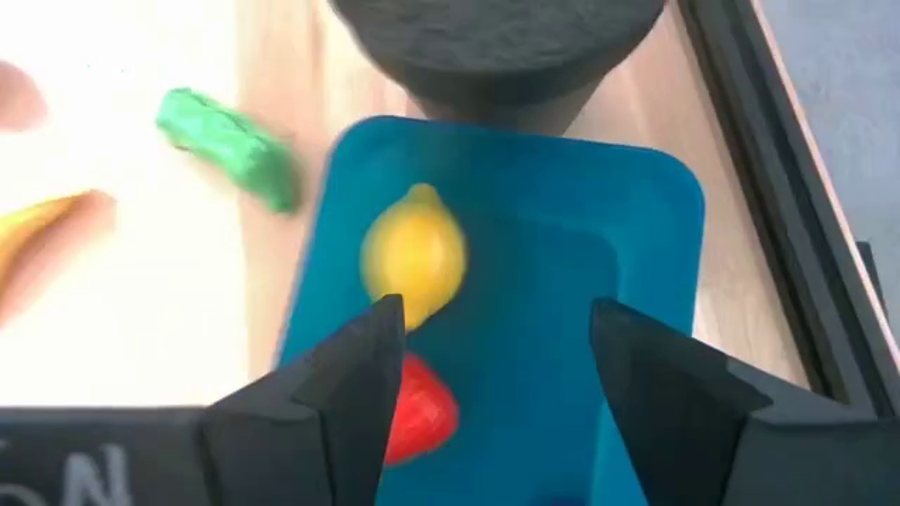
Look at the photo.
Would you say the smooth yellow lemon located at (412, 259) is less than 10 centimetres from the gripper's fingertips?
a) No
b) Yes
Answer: b
